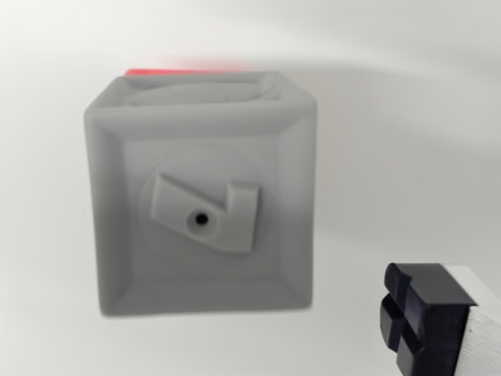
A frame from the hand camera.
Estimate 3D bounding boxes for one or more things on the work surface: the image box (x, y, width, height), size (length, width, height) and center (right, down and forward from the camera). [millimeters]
gray rubber cube: [84, 73, 233, 242]; [67, 56, 108]; [-11, -14, 171] mm

